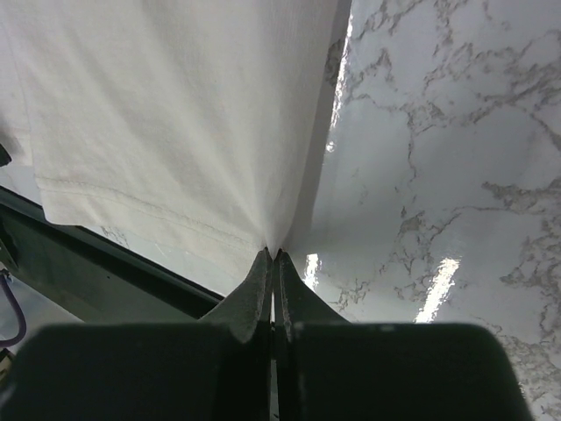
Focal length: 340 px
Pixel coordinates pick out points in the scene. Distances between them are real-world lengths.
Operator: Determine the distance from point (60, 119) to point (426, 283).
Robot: 185 millimeters.
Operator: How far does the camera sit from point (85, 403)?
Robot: 29 millimeters.
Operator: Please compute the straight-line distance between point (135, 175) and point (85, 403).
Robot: 148 millimeters.
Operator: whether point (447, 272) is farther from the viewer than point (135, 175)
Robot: No.
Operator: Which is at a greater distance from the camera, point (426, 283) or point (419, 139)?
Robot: Point (426, 283).
